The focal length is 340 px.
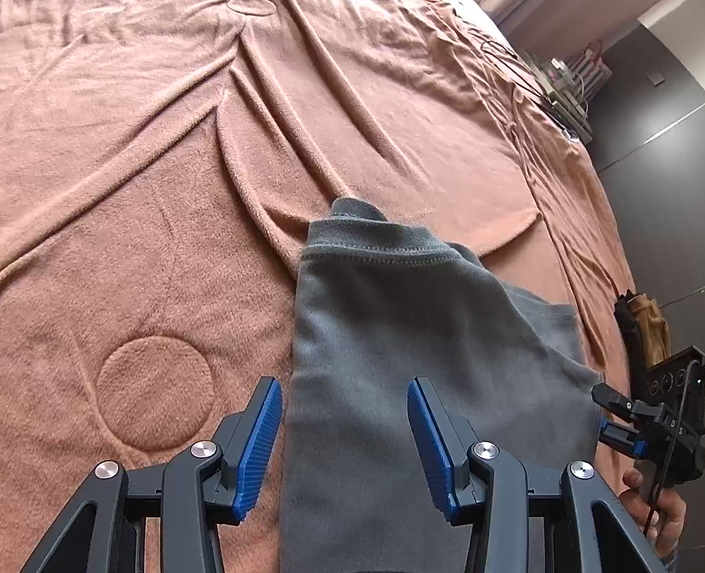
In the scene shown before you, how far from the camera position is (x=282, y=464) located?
0.505ft

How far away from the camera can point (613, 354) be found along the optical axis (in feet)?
1.367

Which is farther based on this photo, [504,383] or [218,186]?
[504,383]

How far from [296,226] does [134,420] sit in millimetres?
147

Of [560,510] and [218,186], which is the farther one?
[218,186]

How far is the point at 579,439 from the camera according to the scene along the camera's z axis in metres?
0.245

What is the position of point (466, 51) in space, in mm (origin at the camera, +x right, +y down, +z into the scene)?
(204, -415, 470)

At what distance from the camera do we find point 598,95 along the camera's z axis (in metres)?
1.340

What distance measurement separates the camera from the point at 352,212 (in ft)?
0.666

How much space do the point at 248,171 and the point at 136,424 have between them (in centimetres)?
16.9

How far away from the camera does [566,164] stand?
0.562 metres

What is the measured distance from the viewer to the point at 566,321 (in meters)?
0.306

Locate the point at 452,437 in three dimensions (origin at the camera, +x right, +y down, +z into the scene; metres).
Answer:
(0.030, 0.044, 0.089)

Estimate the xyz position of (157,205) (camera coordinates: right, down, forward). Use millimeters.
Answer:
(-115, -49, 173)

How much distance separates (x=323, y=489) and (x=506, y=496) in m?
0.106

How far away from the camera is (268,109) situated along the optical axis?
0.815ft

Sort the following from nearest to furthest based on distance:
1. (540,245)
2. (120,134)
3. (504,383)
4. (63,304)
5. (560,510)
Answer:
(560,510), (63,304), (120,134), (504,383), (540,245)

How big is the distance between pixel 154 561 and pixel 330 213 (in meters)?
0.222

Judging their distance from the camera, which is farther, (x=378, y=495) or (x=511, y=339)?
(x=511, y=339)

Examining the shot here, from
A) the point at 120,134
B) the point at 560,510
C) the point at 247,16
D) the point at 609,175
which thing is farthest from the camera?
the point at 609,175

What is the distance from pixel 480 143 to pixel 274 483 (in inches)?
17.67

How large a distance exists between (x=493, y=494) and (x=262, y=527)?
0.130 metres

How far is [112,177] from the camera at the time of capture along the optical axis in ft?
0.526
